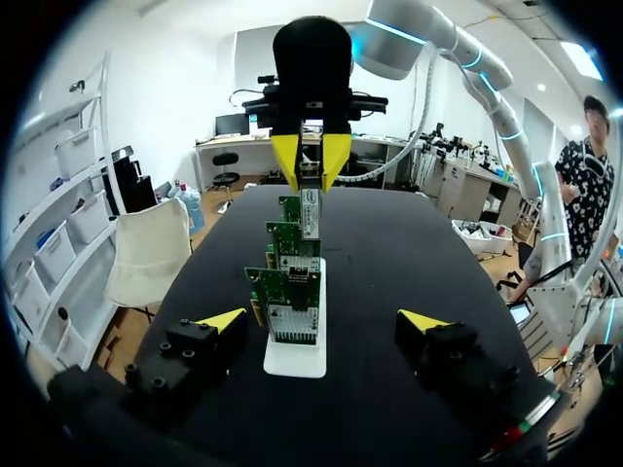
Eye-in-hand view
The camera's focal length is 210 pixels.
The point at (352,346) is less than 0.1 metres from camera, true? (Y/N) N
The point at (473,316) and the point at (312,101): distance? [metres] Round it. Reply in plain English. The estimated distance from the point at (312,101) to the point at (473,316) is 0.4 metres.
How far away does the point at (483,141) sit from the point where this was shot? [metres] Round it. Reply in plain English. By my estimate, the point at (483,141) is 2.2 metres from the camera.
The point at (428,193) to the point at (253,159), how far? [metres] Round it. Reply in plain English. distance from the point at (428,193) to the point at (253,159) is roughly 2.5 metres
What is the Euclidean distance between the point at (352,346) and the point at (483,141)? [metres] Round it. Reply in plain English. The segment joining the point at (352,346) and the point at (483,141) has a length of 3.7 metres.
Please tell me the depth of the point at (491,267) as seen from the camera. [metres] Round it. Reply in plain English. The range from the camera to the point at (491,267) is 1.5 metres.
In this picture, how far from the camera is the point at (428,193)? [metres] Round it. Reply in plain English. Measured from the camera, the point at (428,193) is 2.2 metres away.
